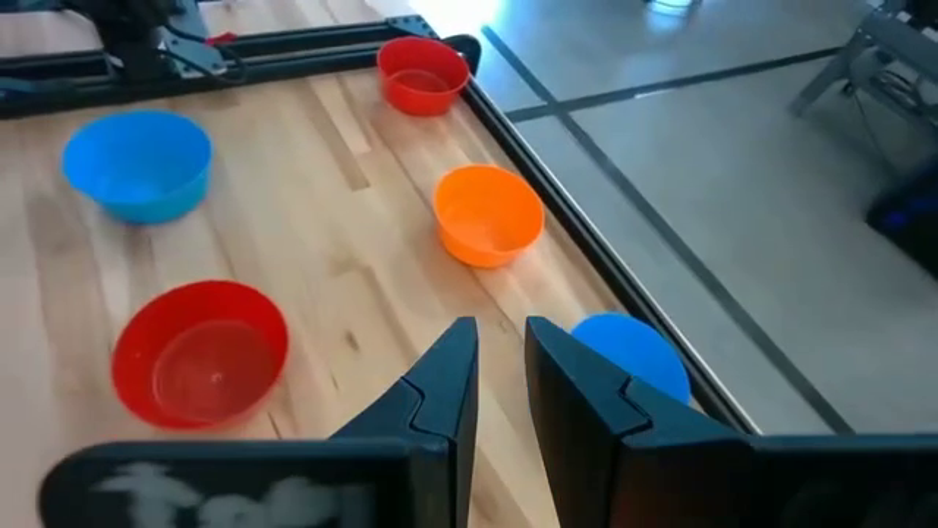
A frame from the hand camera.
the orange bowl near x=487, y=203 physical width (inches): 4
the small round blue plastic bowl near x=138, y=154 / the red bowl near x=200, y=351 distance (inches): 9
depth at the orange bowl near x=487, y=203 (inches): 21
farther item, the small round blue plastic bowl near x=138, y=154 vs the red bowl near x=200, y=351: small round blue plastic bowl
